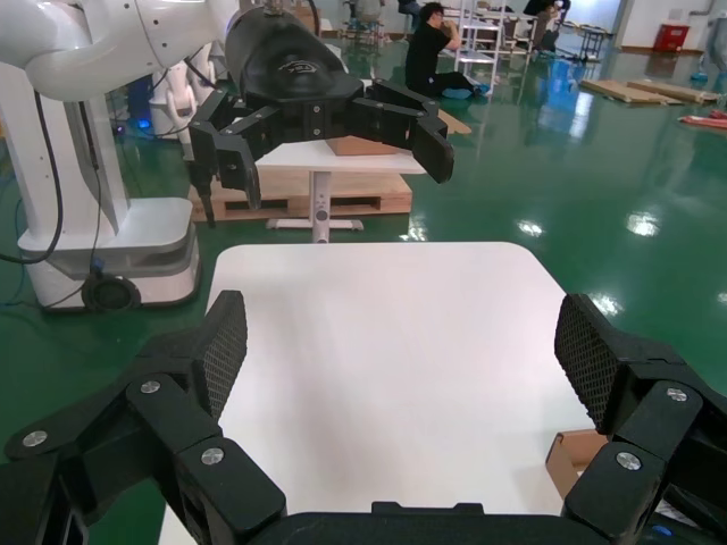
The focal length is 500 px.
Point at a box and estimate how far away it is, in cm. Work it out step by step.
Pixel: (571, 455)
Opposite edges: (551, 479), (588, 430)
Size in pixels = √((588 − 551)² + (479 − 430)²) = 61 px
Physical size ≈ 6.8 cm
Distance = focal length × physical size / size in pixels = 500 × 6.8 / 61 = 55.7 cm
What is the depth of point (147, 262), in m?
1.964
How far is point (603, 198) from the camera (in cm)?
304.0
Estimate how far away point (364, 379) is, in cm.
65.4
